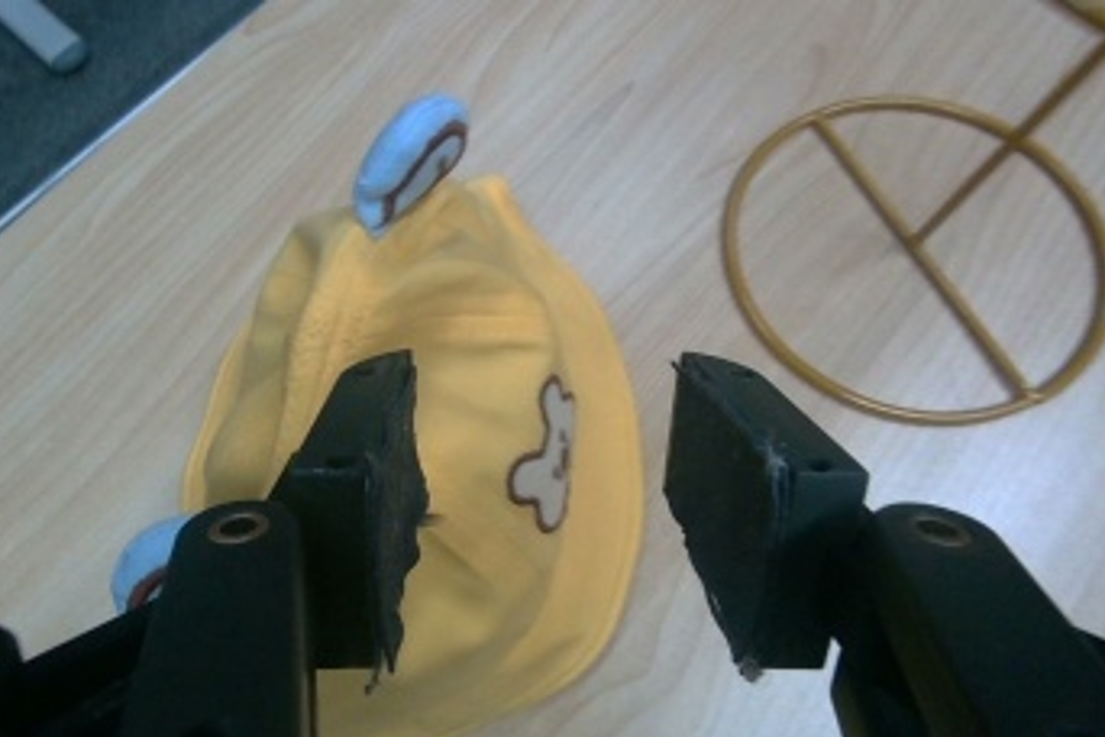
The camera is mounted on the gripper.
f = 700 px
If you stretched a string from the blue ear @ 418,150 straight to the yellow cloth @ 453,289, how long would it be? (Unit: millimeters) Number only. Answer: 37
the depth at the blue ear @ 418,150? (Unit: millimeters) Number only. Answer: 172
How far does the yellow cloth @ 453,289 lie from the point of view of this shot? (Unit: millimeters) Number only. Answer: 190
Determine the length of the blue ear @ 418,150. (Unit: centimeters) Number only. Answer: 3.8
